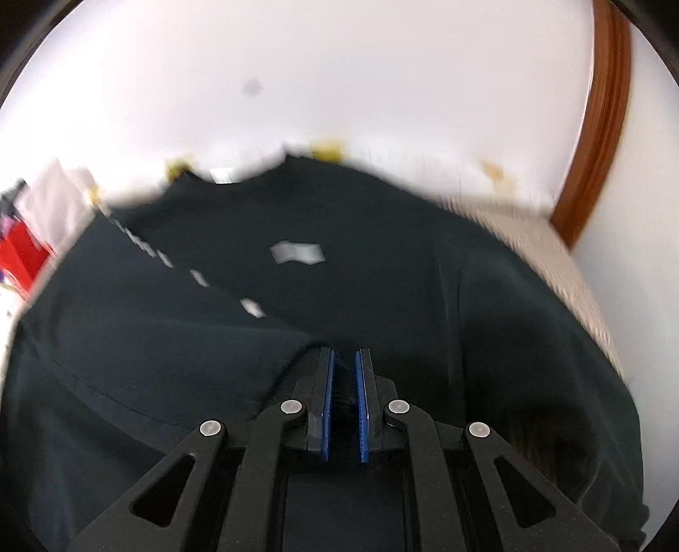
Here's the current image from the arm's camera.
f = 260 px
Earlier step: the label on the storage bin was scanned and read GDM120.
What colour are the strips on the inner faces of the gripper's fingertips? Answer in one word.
Blue

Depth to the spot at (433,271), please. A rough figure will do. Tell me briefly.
It's 248 mm away.

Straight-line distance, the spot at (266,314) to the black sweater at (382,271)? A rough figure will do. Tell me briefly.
It comes to 113 mm.

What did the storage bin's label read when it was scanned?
It read GDM120.

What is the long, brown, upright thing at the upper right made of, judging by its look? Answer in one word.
Wood

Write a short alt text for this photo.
A robot gripper points at a dark piece of clothing draped in front of a white wall.

